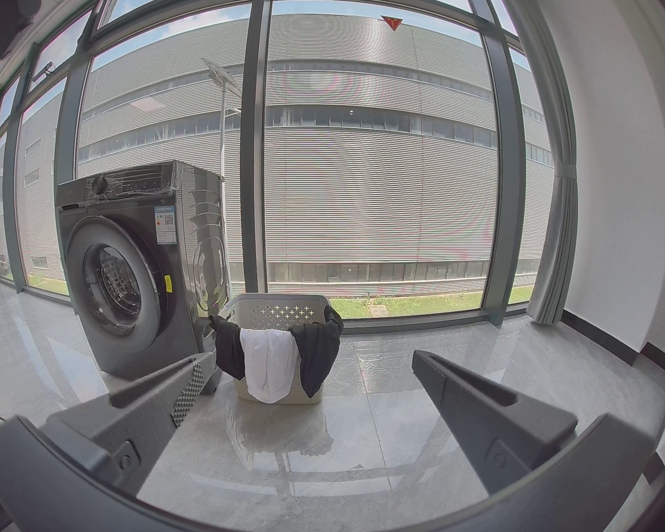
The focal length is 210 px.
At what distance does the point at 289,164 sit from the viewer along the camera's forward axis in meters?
1.00

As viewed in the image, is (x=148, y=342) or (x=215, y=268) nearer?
(x=148, y=342)

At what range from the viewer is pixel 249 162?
0.85 m

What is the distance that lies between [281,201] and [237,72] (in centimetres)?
80.5

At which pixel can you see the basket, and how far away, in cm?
(275, 315), 88.7 cm

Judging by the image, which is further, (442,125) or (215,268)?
(442,125)

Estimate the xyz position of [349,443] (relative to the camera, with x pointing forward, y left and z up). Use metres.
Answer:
(0.599, -0.067, -0.586)

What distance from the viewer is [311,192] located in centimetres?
104.8

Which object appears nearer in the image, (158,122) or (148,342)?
(148,342)

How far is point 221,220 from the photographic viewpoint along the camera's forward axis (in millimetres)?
875

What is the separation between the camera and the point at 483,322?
1323 mm

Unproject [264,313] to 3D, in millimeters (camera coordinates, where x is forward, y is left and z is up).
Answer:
(882, 286, -208)

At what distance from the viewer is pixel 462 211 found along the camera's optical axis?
1.18m

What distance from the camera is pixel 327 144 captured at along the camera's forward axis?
39.07 inches

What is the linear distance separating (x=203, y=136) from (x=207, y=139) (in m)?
0.04

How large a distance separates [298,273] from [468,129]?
1.34 metres

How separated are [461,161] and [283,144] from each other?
102.8 centimetres

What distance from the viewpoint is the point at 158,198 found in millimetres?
475

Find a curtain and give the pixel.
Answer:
(557,244)
